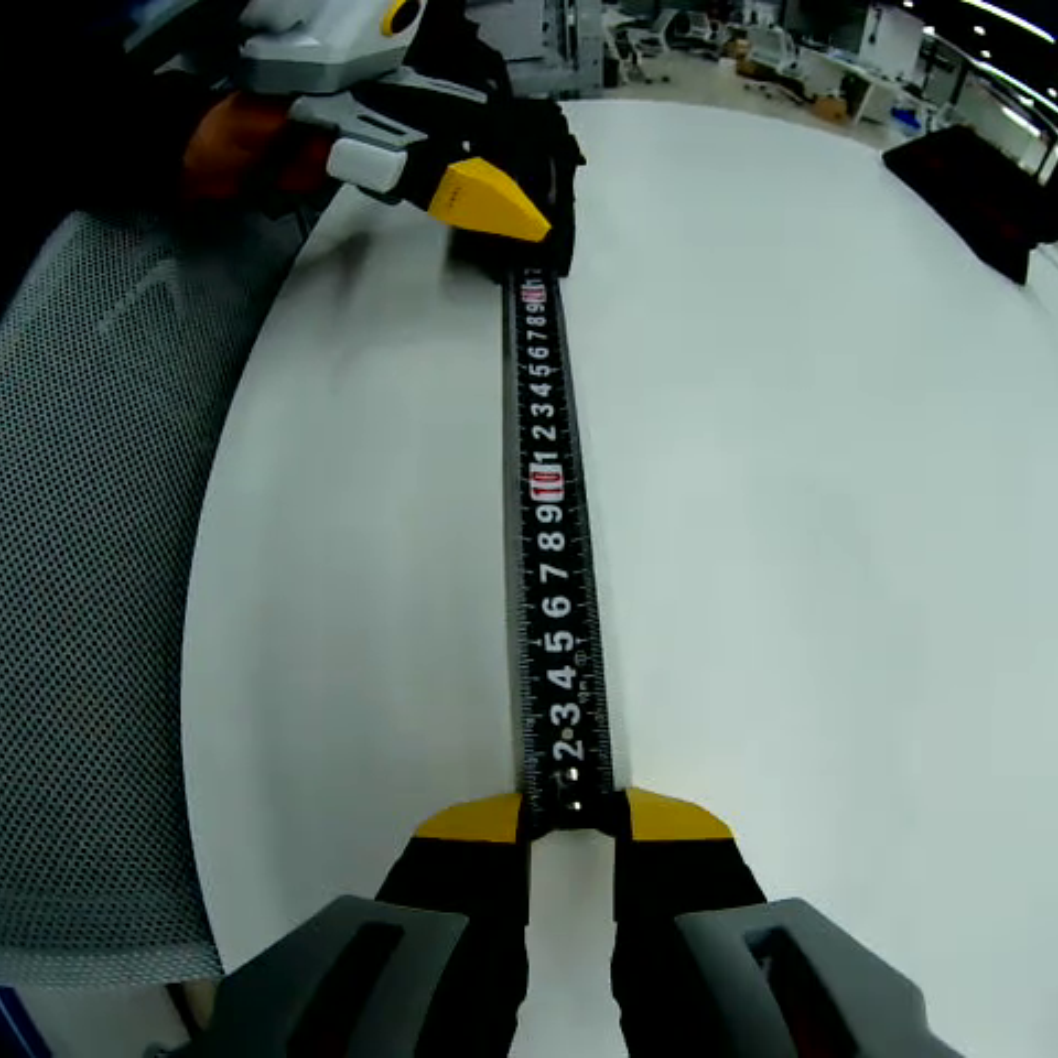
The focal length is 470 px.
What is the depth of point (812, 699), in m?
0.128
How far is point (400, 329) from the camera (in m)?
0.181
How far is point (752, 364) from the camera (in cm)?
16.8
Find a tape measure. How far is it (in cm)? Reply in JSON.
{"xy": [556, 633], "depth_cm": 11.9}
